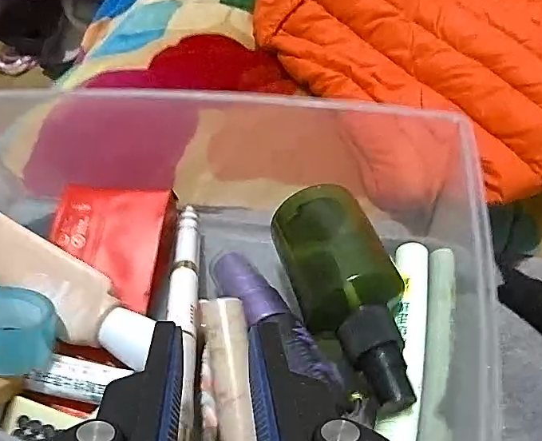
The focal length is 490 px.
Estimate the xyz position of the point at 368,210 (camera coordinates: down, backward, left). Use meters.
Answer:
(-0.005, -0.227, -0.045)

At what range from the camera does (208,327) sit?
0.567 ft

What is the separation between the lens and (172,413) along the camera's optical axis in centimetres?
8.4

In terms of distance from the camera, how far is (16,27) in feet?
2.761

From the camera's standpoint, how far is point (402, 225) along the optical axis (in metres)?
0.228

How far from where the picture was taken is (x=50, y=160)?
247 millimetres

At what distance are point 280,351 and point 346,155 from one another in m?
0.118

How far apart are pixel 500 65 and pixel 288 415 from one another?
0.385 m

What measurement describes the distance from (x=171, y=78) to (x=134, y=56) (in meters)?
0.084

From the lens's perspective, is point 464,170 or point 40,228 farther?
point 40,228

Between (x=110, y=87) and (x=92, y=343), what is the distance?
34.0cm

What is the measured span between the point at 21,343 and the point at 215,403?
0.075 m

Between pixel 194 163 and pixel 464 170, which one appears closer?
pixel 464 170

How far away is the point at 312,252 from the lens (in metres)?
0.186

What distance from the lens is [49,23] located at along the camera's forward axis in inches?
33.45

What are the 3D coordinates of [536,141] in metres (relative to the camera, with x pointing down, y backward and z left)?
(-0.061, -0.348, -0.213)

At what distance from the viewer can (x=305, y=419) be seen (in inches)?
3.41

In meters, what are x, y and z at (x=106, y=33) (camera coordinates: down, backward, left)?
(-0.278, -0.662, 0.237)

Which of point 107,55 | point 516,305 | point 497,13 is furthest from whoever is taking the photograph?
point 107,55

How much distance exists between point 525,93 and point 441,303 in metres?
0.259

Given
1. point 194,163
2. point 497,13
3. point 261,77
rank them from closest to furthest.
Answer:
point 194,163
point 497,13
point 261,77

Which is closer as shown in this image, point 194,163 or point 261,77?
point 194,163

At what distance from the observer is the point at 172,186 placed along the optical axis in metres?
0.239
